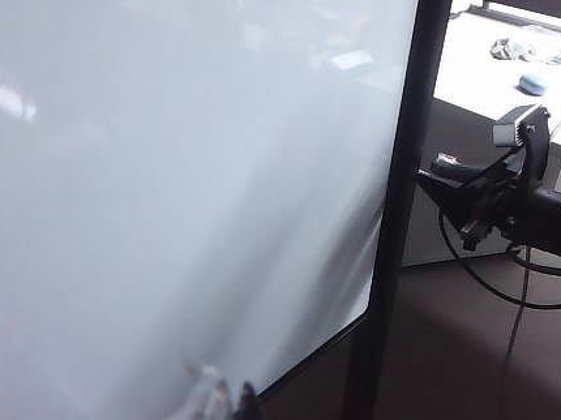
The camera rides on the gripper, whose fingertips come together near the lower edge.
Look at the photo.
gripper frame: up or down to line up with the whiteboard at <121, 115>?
down
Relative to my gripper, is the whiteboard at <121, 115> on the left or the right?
left
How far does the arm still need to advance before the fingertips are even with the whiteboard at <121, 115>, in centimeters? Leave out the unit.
25.0
